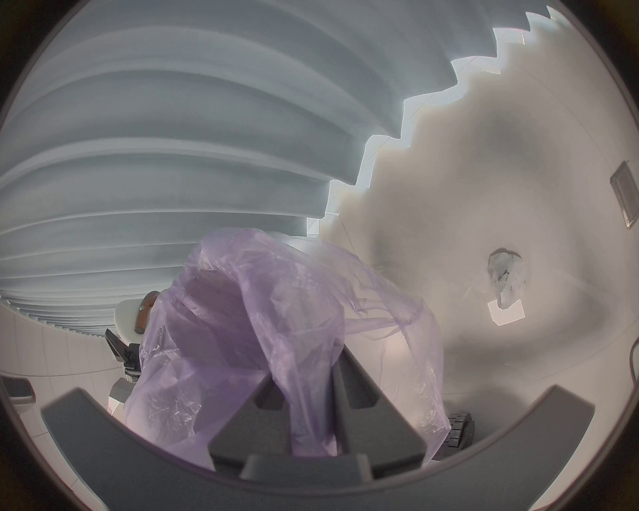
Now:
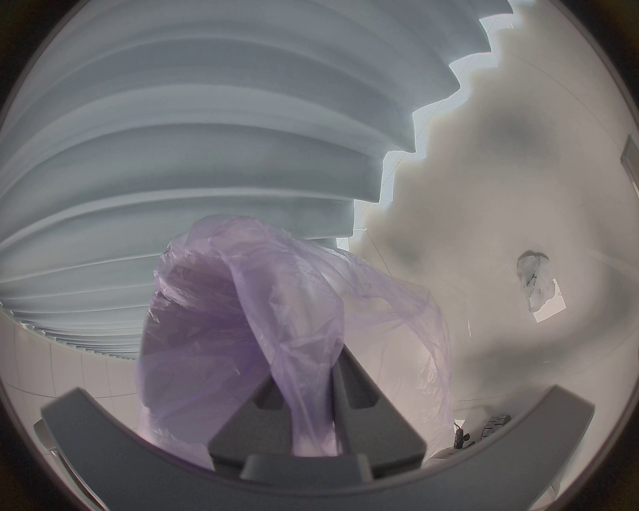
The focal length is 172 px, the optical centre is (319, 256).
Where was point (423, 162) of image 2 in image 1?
[406, 150]
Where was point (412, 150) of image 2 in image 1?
[397, 136]
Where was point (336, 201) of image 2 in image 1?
[312, 179]
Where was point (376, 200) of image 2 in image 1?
[353, 182]
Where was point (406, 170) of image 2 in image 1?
[387, 155]
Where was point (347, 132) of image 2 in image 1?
[333, 105]
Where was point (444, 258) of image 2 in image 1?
[414, 248]
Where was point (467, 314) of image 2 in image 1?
[432, 306]
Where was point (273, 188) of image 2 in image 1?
[244, 149]
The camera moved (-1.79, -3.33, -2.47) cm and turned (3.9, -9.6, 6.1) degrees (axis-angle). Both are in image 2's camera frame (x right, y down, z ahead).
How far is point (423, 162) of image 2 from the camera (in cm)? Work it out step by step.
Match in image 1: (406, 150)
Lens distortion: too large to triangulate
Depth by eye ≈ 43.3 cm
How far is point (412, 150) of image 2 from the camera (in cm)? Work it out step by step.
Match in image 1: (397, 136)
Lens distortion: too large to triangulate
Depth by eye ≈ 41.5 cm
